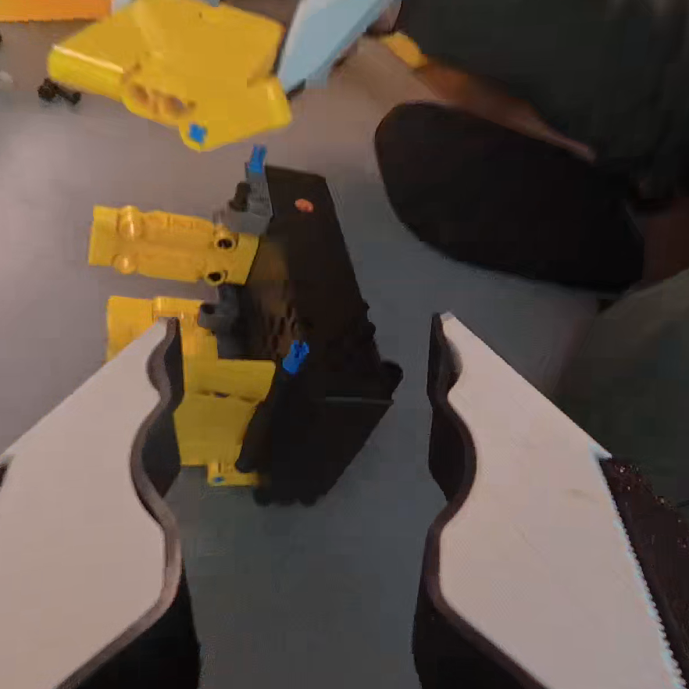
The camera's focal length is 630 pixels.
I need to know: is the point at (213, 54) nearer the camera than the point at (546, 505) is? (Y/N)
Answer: N
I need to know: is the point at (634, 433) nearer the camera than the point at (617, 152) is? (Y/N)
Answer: Y
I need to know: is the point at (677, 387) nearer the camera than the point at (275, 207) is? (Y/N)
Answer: N
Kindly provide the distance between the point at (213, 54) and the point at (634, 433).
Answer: 0.207 m
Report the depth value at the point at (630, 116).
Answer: 0.386 m
